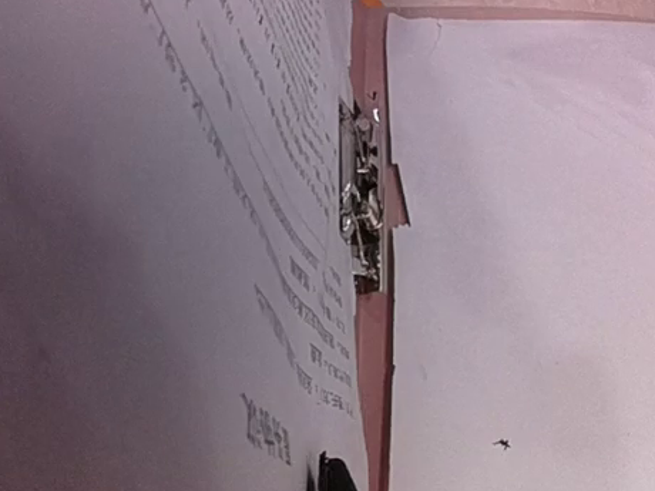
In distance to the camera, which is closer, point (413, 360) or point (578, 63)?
point (413, 360)

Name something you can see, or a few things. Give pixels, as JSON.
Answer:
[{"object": "metal clip", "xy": [360, 192]}]

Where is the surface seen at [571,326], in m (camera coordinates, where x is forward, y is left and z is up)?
(0.212, -0.112, -0.038)

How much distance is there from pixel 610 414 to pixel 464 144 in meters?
0.153

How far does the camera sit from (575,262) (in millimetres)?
222

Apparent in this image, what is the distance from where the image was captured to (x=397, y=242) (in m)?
0.239

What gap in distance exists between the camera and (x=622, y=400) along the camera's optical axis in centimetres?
19.5

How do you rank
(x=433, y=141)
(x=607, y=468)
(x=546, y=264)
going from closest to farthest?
(x=607, y=468) < (x=546, y=264) < (x=433, y=141)

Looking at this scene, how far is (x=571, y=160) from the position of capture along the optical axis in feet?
0.790

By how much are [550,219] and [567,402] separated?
3.46 inches

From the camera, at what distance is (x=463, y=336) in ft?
0.718

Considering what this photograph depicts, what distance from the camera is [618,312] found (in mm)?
210

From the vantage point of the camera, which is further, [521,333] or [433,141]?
[433,141]

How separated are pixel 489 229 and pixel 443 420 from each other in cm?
9.2

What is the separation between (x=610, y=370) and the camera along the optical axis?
201 mm

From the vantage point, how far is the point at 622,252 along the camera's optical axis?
21.9 cm

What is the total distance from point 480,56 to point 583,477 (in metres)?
0.230

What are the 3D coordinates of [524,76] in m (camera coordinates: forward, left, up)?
(0.263, -0.114, 0.096)
